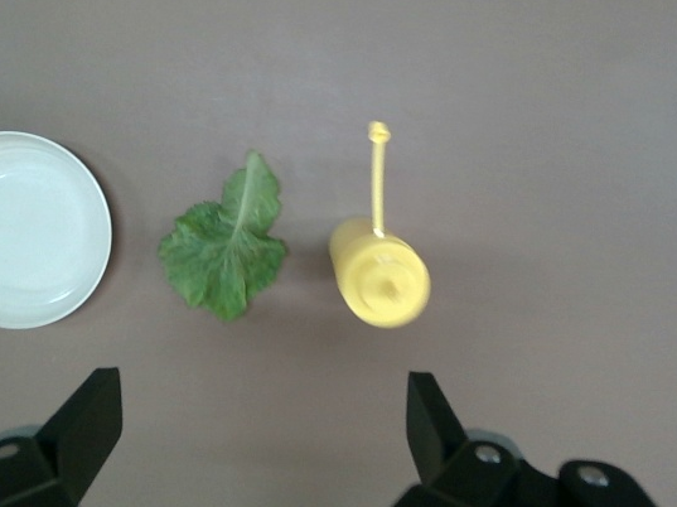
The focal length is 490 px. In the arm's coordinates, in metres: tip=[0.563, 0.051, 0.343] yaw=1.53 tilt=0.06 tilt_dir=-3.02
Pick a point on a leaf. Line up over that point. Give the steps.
Leaf: pixel (219, 257)
Where the gripper would land: (290, 244)
Offset right in the picture ~ -0.072 m
Offset up in the picture ~ -0.010 m
Picture right, in the arm's axes = (cos(yaw), sin(yaw)) = (cos(1.53), sin(1.53)) = (0.041, 0.999)
Picture up, in the arm's axes = (-sin(yaw), cos(yaw)) = (-0.999, 0.041)
Move = offset right * picture right + offset up * picture up = -0.072 * (0.041, 0.999) + (-0.010) * (-0.999, 0.041) = (0.007, -0.072) m
Goal = tip + move = (0.563, 0.051) + (0.007, -0.072) = (0.570, -0.021) m
Distance to move = sqrt(0.007**2 + (-0.072)**2) = 0.072 m
Lined up before moving (within 0.02 m)? 0.072 >= 0.02, so no
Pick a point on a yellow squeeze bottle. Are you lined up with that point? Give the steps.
Yellow squeeze bottle: pixel (382, 276)
Where the gripper would land: (290, 244)
Offset right in the picture ~ 0.066 m
Offset up in the picture ~ 0.001 m
Picture right, in the arm's axes = (cos(yaw), sin(yaw)) = (cos(1.53), sin(1.53)) = (0.041, 0.999)
Picture up, in the arm's axes = (-sin(yaw), cos(yaw)) = (-0.999, 0.041)
Move = offset right * picture right + offset up * picture up = 0.066 * (0.041, 0.999) + 0.001 * (-0.999, 0.041) = (0.002, 0.066) m
Goal = tip + move = (0.563, 0.051) + (0.002, 0.066) = (0.565, 0.117) m
Distance to move = sqrt(0.002**2 + 0.066**2) = 0.066 m
Lined up (within 0.02 m)? 0.066 >= 0.02, so no
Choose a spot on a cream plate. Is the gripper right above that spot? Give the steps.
Cream plate: pixel (13, 230)
Where the gripper would land: (290, 244)
Offset right in the picture ~ -0.288 m
Offset up in the picture ~ 0.021 m
Picture right, in the arm's axes = (cos(yaw), sin(yaw)) = (cos(1.53), sin(1.53)) = (0.041, 0.999)
Picture up, in the arm's axes = (-sin(yaw), cos(yaw)) = (-0.999, 0.041)
Move = offset right * picture right + offset up * picture up = -0.288 * (0.041, 0.999) + 0.021 * (-0.999, 0.041) = (-0.033, -0.287) m
Goal = tip + move = (0.563, 0.051) + (-0.033, -0.287) = (0.530, -0.236) m
Distance to move = sqrt((-0.033)**2 + (-0.287)**2) = 0.289 m
Lined up (within 0.02 m)? 0.289 >= 0.02, so no
